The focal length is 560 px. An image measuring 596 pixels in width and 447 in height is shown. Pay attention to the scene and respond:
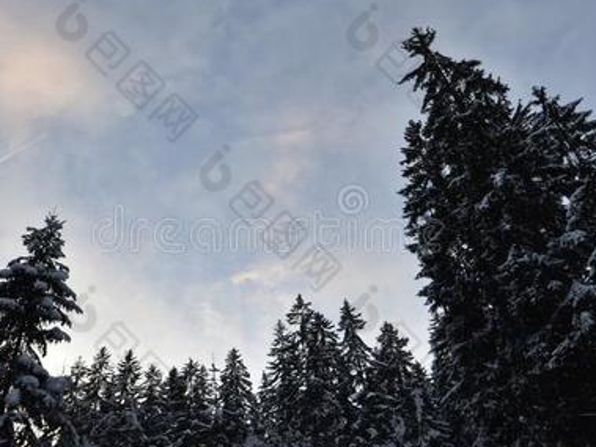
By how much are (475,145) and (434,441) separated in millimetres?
19707

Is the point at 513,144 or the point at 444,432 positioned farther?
the point at 444,432

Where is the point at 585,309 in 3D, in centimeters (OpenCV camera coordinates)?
(718, 213, 1446)

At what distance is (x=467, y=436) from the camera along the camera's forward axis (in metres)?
35.8

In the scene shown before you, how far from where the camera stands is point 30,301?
66.2ft

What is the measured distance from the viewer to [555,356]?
14.8 m

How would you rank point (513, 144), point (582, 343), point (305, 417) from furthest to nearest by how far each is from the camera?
1. point (305, 417)
2. point (513, 144)
3. point (582, 343)

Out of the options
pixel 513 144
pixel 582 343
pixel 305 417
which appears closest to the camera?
pixel 582 343

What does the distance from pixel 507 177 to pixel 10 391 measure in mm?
17048

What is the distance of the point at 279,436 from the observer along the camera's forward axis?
13910 millimetres

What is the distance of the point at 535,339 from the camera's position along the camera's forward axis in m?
16.0

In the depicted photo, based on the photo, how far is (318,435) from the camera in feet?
117

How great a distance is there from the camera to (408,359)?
40844 mm

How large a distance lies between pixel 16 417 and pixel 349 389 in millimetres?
26221

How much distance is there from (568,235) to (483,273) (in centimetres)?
355

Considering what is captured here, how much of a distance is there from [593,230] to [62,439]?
17627 mm

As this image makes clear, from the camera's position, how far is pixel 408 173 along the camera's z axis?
73.8 ft

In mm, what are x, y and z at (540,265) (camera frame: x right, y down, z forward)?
(6511, 1113, 15493)

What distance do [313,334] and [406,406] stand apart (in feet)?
29.2

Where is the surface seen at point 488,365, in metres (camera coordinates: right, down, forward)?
(5.69, 4.26, 17.24)

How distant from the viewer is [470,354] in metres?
18.8

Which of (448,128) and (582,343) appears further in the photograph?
(448,128)

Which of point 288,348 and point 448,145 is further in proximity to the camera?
point 288,348
